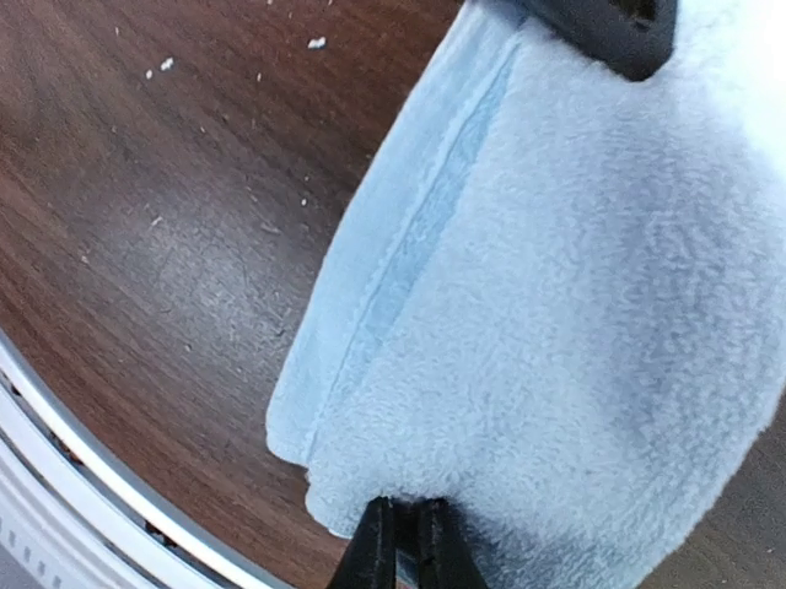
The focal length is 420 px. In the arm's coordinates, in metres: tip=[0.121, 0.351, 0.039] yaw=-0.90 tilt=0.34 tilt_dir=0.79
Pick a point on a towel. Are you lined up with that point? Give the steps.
Towel: pixel (542, 338)
Spot straight below the gripper: (407, 497)
Gap right in the image ≈ 0.033 m
Gap up in the image ≈ 0.043 m
Image right, in the arm's axes = (cos(yaw), sin(yaw)) = (cos(-0.90), sin(-0.90)) = (0.622, -0.783)
Image up, in the arm's axes = (-sin(yaw), cos(yaw)) = (0.783, 0.622)
Move = gap right · image right + gap up · image up = 0.033 · (0.622, -0.783) + 0.043 · (0.783, 0.622) = (0.054, 0.001) m
Target = tip + move = (0.121, 0.351) + (0.054, 0.001) = (0.175, 0.352) m
Distance to move = √(0.054² + 0.001²) = 0.054 m
Lined up (within 0.02 m)? 0.054 ≥ 0.02, so no
